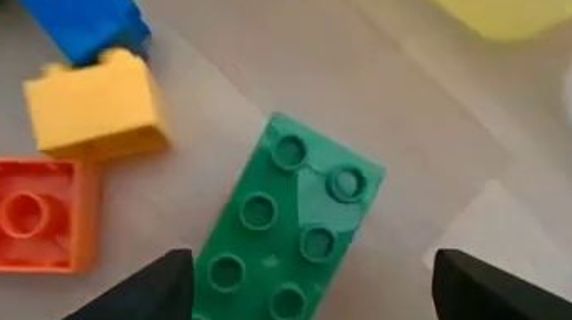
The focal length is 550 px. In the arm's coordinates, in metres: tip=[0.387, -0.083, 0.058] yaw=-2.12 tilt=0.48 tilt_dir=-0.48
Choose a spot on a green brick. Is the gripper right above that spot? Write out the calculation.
Green brick: pixel (284, 254)
Where the gripper would land: (318, 271)
Error right in the picture ≈ -0.008 m
Error up in the picture ≈ 0.004 m
Picture right, in the arm's axes = (cos(yaw), sin(yaw)) = (cos(-2.12), sin(-2.12)) = (-0.522, -0.853)
Picture up, in the arm's axes = (-sin(yaw), cos(yaw)) = (0.853, -0.522)
Move = error right × picture right + error up × picture up = -0.008 × (-0.522, -0.853) + 0.004 × (0.853, -0.522) = (0.008, 0.005) m
Goal = tip + move = (0.387, -0.083) + (0.008, 0.005) = (0.395, -0.078) m
Distance to move = √(0.008² + 0.005²) = 0.009 m
Lined up (within 0.02 m)? 0.009 < 0.02, so yes
